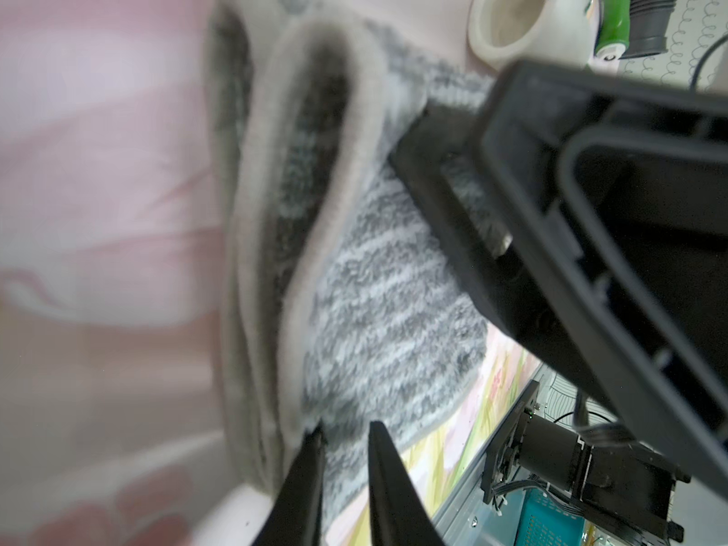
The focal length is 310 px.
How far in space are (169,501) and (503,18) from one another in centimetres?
19.1

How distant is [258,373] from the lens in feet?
0.241

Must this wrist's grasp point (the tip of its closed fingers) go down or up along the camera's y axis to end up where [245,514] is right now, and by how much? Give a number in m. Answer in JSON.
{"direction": "down", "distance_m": 0.020}

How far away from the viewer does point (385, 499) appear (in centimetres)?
6.7

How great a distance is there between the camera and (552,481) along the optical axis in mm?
362

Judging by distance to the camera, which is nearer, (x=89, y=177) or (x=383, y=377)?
(x=89, y=177)

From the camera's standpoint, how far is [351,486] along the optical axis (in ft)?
0.336

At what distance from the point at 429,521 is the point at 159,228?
77mm

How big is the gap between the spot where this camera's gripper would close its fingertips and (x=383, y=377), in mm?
21

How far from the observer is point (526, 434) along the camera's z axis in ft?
1.260

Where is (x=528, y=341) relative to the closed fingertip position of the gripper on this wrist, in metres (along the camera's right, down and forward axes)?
(0.062, -0.026, 0.015)

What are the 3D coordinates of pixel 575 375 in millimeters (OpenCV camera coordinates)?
(61, 28, 93)

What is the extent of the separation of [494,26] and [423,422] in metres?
0.155

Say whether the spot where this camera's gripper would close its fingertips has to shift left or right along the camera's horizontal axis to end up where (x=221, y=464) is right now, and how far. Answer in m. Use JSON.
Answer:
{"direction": "left", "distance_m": 0.034}

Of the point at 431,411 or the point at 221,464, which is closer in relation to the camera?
the point at 221,464

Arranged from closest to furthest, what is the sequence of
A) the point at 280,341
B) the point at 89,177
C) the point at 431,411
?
the point at 89,177 < the point at 280,341 < the point at 431,411

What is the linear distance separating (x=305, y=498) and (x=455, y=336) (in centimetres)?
8.9

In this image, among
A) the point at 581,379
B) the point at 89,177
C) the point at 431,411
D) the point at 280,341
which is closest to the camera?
the point at 89,177

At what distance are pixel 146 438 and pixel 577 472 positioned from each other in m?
0.419

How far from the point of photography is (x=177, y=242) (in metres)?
0.062

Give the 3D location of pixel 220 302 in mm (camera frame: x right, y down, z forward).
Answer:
(-35, 7, 72)

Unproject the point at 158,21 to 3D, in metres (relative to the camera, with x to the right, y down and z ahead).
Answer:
(-0.037, -0.042, 0.051)

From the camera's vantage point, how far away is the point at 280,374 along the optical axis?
7.4cm

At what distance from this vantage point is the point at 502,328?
0.113m

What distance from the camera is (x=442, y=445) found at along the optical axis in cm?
22.2

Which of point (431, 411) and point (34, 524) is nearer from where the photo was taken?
point (34, 524)

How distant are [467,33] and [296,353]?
0.142 m
